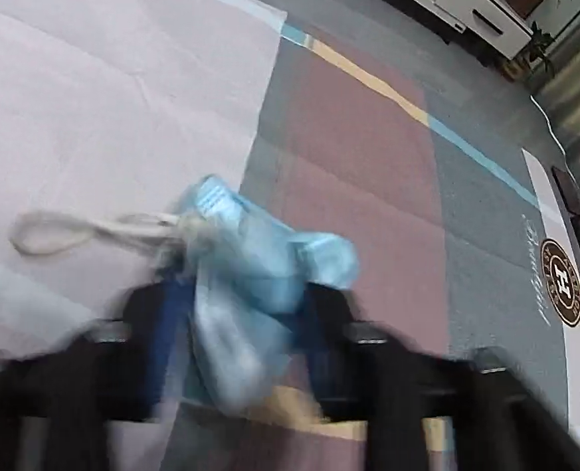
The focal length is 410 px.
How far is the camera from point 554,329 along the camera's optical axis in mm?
247

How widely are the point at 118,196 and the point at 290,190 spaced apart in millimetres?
70

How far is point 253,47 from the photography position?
0.649ft

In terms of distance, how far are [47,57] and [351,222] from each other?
0.146 m

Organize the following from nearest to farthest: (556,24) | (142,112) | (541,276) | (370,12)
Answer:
(142,112), (541,276), (370,12), (556,24)

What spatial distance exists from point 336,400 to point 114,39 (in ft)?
0.535

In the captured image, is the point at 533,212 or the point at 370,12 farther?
the point at 370,12

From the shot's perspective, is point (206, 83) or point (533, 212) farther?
point (533, 212)

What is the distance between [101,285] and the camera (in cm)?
11.2

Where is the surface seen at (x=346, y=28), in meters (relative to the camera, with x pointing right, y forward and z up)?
(0.203, 1.211, 0.668)

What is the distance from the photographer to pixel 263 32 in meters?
0.209

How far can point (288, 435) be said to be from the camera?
12.4 cm

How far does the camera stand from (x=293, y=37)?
22.3 cm

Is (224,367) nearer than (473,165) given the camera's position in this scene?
Yes

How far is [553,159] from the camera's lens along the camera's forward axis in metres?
1.828

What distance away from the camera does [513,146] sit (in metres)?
0.344

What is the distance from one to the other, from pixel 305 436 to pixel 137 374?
7.7 cm

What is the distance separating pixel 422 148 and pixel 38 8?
8.94 inches

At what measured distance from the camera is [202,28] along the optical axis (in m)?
0.184

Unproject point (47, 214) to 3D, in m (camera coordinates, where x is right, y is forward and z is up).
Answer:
(-0.074, 0.109, 0.004)

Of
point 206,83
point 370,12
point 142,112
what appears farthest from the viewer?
point 370,12

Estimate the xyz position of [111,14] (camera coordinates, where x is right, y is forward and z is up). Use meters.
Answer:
(-0.082, 0.155, 0.100)

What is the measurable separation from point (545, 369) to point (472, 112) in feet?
4.772
